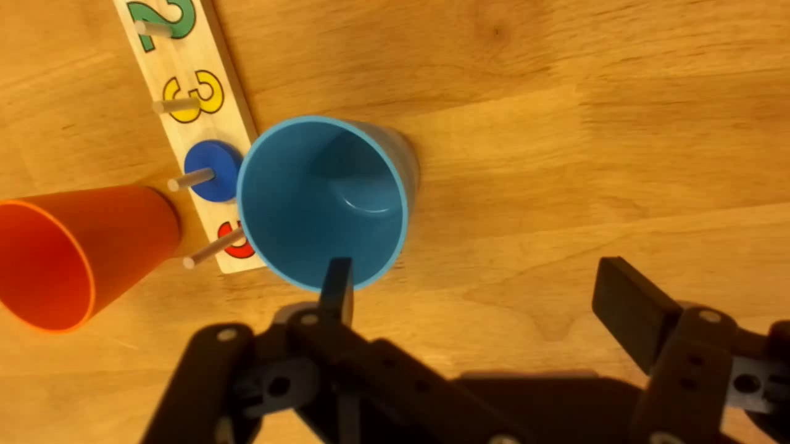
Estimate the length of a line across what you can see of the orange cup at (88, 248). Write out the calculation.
Real size ≈ 7.2 cm
Opposite edges: (82, 190), (96, 312)
Apparent size = √((96 - 82)² + (312 - 190)²) = 123 px
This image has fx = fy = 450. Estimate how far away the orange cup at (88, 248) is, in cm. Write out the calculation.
Depth = focal length × real size / apparent size = 450 × 7.2 / 123 = 26.3 cm
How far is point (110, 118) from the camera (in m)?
0.30
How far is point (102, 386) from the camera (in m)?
0.38
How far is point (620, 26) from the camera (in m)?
0.22
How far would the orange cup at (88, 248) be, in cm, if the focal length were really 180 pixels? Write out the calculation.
Depth = focal length × real size / apparent size = 180 × 7.2 / 123 = 10.5 cm
